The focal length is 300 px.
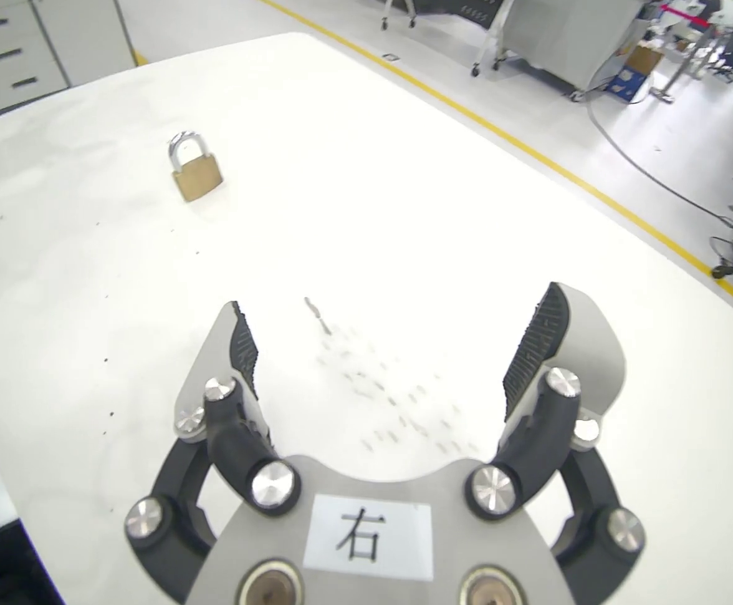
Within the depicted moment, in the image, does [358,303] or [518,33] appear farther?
[518,33]

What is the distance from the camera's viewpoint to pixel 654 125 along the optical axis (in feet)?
7.782

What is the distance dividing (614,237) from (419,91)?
7.226ft

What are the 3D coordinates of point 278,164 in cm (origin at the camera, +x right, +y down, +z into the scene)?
(-9.9, -16.0, 33.5)

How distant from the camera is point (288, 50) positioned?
47.5 centimetres

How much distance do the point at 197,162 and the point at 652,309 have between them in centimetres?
48.6

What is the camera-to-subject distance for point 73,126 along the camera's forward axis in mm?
334

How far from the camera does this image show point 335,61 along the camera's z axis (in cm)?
47.8

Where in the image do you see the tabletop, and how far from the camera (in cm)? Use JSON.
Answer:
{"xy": [405, 156], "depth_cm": 36.9}

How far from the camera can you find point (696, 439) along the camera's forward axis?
0.231 meters

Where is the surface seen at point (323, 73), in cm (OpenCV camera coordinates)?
(-6.7, -36.9, 45.1)

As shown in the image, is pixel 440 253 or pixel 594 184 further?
pixel 594 184

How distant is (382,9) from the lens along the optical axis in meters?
2.914

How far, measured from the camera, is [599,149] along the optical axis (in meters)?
1.944

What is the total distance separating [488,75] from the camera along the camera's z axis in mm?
2318

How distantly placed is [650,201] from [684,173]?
762 mm

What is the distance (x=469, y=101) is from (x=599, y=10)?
50.55 inches

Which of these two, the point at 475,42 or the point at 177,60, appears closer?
the point at 177,60
